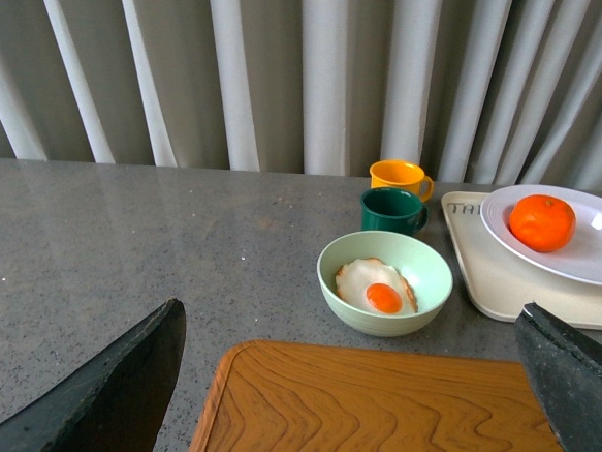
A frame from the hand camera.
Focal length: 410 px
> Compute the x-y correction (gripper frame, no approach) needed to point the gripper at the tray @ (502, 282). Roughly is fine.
0.21 meters to the right; 0.22 meters down
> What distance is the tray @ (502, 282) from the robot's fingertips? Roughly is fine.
0.43 meters
